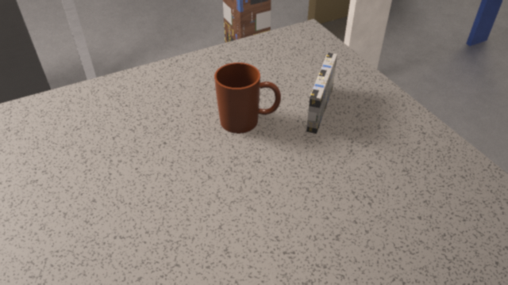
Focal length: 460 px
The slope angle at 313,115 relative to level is 90 degrees.
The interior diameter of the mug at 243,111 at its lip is 6.7 cm.
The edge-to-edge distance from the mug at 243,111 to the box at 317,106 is 4.8 cm.
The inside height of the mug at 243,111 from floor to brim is 9.1 cm.
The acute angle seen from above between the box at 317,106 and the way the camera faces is 19 degrees.
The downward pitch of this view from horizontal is 44 degrees.
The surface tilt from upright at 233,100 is 2 degrees.
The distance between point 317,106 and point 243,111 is 11.7 cm.
